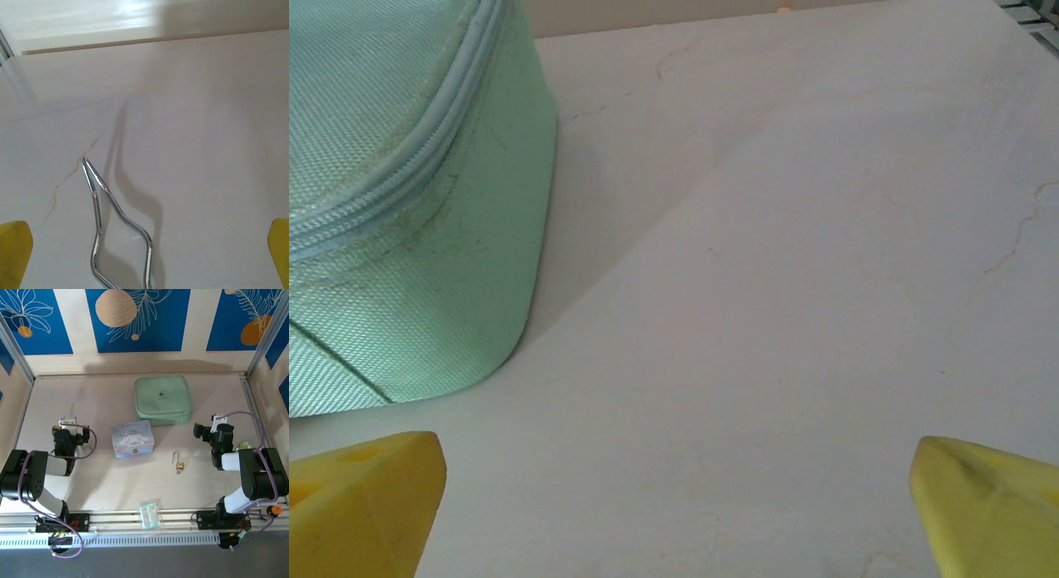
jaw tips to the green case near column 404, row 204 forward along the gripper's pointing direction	4.8cm
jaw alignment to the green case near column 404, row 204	Left: 7.1cm, up: 3.8cm
